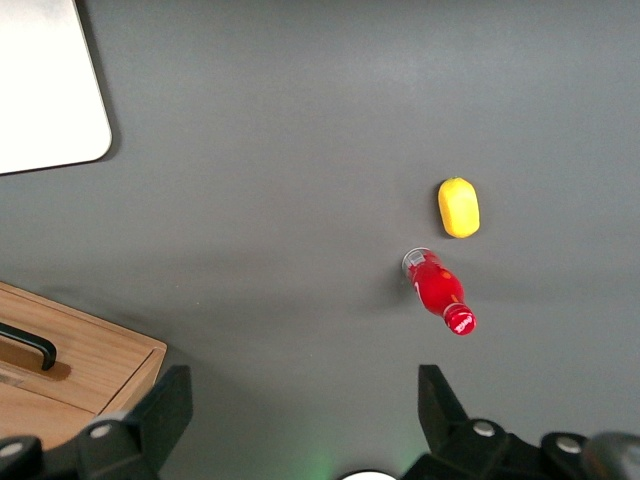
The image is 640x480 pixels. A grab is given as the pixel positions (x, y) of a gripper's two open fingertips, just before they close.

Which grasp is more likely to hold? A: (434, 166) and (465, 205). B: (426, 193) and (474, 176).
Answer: B

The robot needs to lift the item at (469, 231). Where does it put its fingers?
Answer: [[428, 216], [482, 202]]

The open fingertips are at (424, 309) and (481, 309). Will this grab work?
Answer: Yes

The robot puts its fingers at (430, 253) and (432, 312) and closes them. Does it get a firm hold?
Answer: No

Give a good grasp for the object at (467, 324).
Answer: [[434, 323], [472, 297]]

